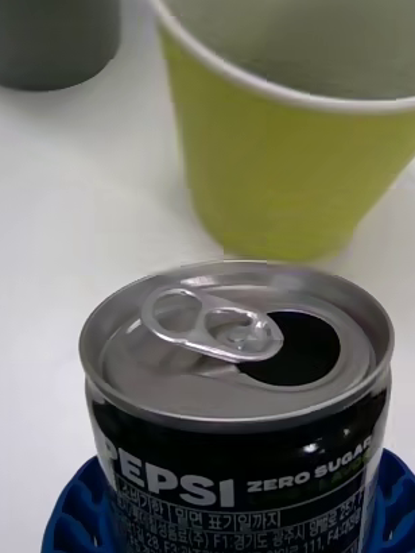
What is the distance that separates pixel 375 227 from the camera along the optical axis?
18.33 inches

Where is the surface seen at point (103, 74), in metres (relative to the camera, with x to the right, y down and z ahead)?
(-0.102, -0.198, 0.526)

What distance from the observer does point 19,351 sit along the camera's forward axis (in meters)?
0.411

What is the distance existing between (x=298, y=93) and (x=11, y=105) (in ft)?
1.192

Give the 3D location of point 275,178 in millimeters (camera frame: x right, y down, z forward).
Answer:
(40, -57, 310)

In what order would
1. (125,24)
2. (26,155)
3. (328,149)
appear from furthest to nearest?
(125,24)
(26,155)
(328,149)

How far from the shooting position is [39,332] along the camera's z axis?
1.373 ft

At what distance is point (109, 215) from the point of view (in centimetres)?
46.4

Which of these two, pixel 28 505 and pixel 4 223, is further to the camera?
pixel 4 223

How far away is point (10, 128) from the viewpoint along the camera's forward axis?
499 millimetres

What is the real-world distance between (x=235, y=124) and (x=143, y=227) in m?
0.201

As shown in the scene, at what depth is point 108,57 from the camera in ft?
1.732

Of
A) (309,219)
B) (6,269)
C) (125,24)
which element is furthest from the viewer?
(125,24)

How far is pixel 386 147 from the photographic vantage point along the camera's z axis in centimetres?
27.4

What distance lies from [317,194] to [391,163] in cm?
4.7

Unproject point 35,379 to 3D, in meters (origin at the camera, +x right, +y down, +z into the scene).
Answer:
(-0.127, 0.077, 0.402)

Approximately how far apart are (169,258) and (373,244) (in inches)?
7.04

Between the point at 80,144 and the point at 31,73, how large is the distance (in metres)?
0.078

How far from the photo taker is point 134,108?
1.672 feet

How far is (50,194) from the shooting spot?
47.1 centimetres

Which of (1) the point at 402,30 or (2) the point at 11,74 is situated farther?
(2) the point at 11,74

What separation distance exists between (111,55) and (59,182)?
0.149 metres

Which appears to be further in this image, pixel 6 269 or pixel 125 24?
pixel 125 24
